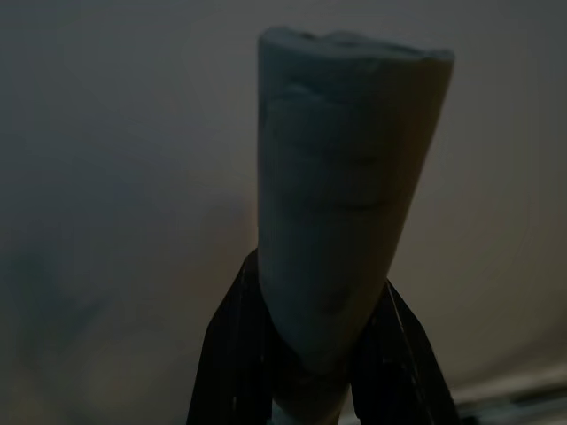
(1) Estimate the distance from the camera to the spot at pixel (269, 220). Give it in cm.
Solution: 5.8
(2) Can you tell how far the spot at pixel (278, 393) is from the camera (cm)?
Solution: 7.6
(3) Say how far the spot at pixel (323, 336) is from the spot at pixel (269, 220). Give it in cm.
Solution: 2.4
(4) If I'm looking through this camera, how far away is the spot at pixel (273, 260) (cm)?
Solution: 6.1
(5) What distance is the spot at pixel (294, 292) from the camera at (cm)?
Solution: 6.1
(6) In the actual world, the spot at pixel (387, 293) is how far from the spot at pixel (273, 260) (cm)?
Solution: 2.7
